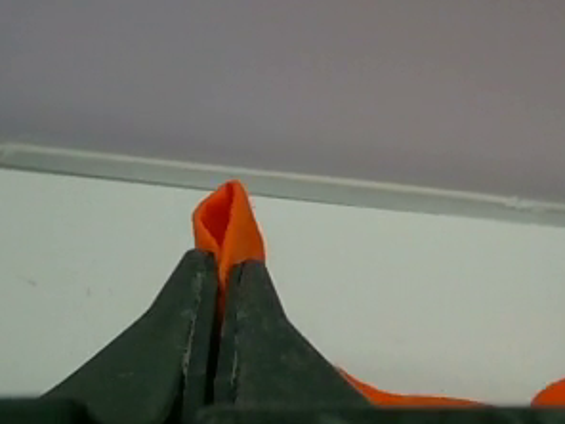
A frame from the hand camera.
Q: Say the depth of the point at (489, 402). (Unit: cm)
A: Roughly 63.9cm
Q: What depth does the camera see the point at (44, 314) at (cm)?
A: Roughly 65.4cm
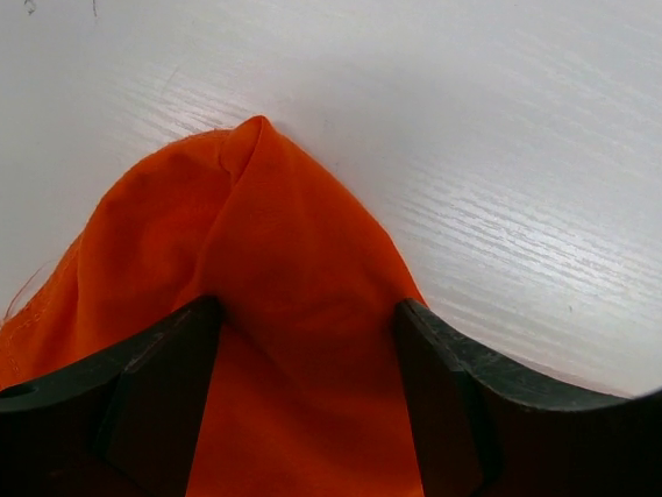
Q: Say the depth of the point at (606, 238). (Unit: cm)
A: Roughly 14.6cm
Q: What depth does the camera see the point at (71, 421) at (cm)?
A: Roughly 6.3cm
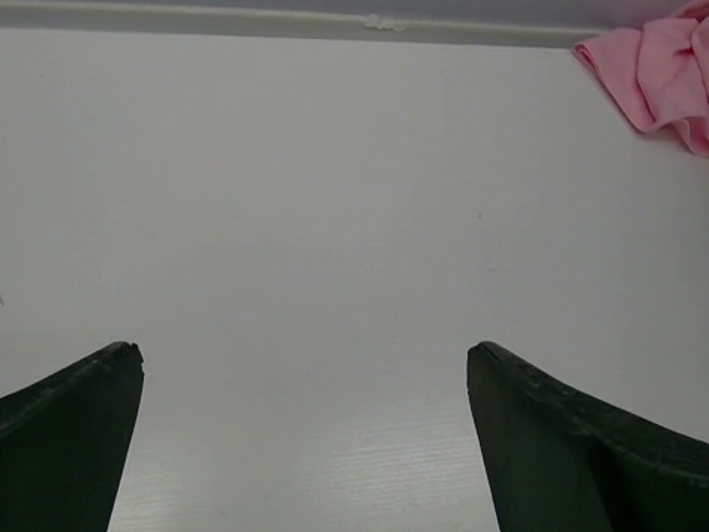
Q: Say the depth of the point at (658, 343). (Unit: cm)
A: Roughly 48.2cm
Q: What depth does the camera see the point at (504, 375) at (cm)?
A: Roughly 12.1cm
